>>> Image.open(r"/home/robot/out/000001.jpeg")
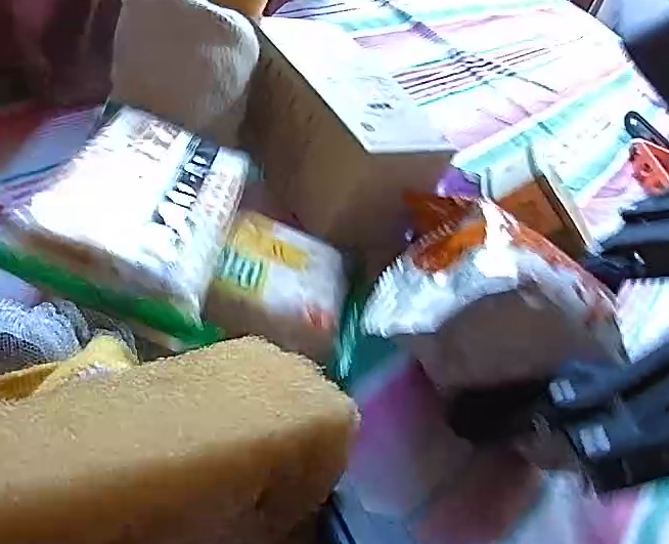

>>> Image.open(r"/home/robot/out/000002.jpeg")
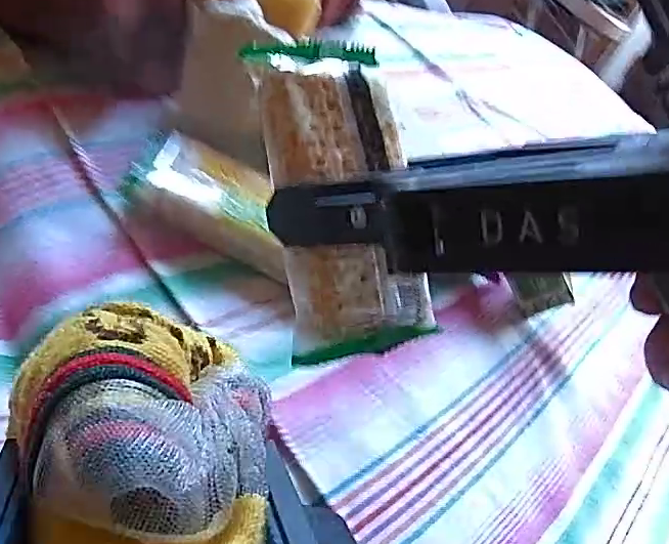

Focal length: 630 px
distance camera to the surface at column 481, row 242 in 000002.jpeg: 12.3 cm
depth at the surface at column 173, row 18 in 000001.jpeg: 21.6 cm
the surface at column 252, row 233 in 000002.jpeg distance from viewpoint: 25.0 cm
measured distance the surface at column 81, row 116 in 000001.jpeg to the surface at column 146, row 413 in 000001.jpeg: 19.6 cm
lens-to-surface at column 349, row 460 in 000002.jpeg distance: 22.1 cm
